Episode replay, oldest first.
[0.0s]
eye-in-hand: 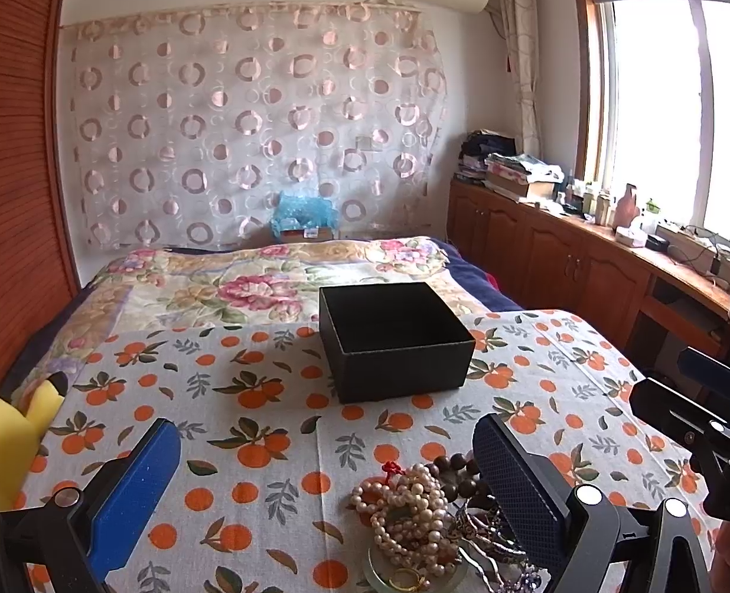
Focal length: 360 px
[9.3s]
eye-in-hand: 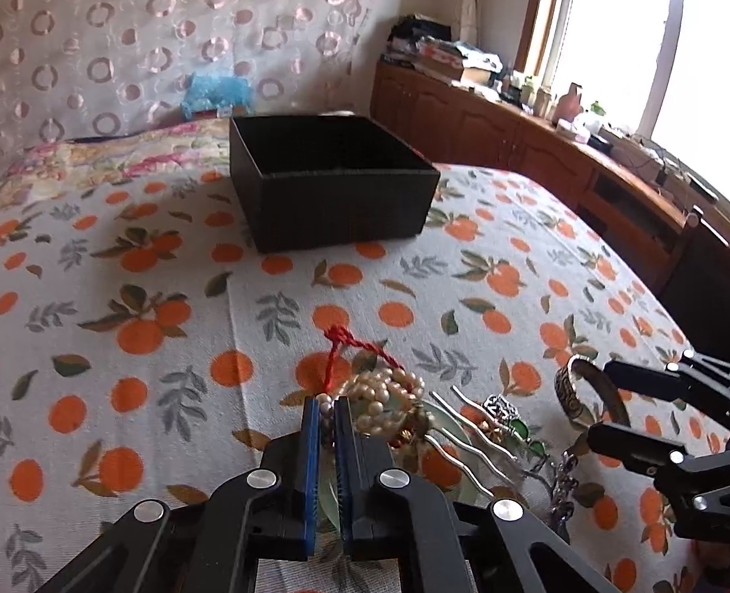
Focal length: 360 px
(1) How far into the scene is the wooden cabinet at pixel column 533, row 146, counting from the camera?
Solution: 1.3 meters
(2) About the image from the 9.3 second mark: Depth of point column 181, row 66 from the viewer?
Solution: 1.5 meters
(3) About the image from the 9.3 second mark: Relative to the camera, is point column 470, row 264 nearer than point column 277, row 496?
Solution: no
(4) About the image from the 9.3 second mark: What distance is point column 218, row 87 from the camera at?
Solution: 1.6 meters
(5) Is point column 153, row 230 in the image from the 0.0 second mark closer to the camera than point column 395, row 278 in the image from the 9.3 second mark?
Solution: no
